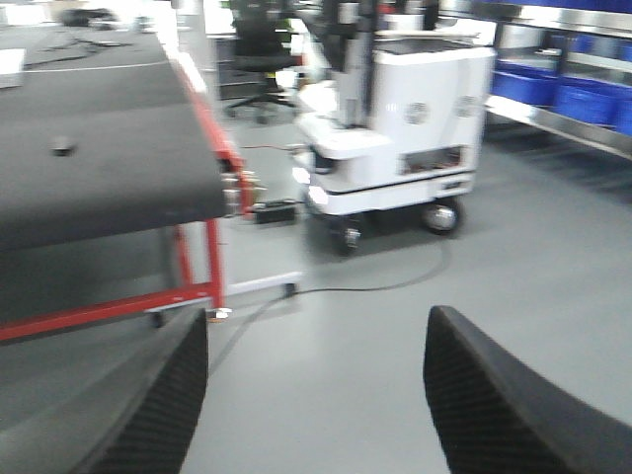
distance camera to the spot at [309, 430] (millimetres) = 1348
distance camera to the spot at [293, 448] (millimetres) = 1297
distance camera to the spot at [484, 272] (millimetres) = 2077
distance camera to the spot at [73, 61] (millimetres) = 1850
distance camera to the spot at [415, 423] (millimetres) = 1370
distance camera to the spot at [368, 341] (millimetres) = 1676
